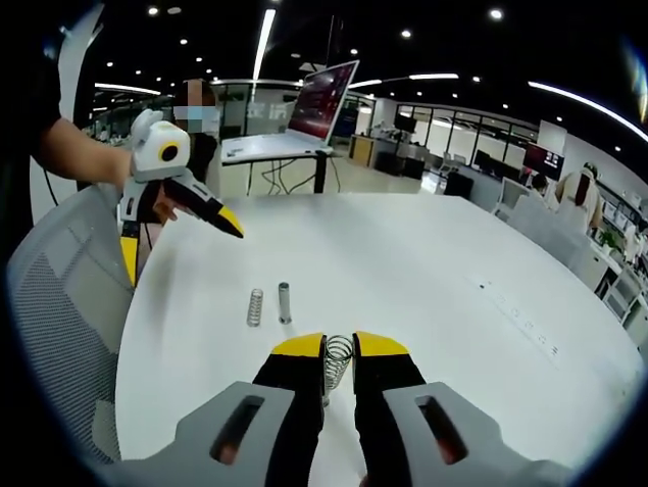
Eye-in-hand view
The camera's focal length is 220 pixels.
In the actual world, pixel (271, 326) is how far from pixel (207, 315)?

85 millimeters

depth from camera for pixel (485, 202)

3404 millimeters

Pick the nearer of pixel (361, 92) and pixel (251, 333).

pixel (251, 333)

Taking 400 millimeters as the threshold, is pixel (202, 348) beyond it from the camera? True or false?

false

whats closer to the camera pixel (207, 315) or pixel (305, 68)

pixel (207, 315)

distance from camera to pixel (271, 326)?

241 millimeters

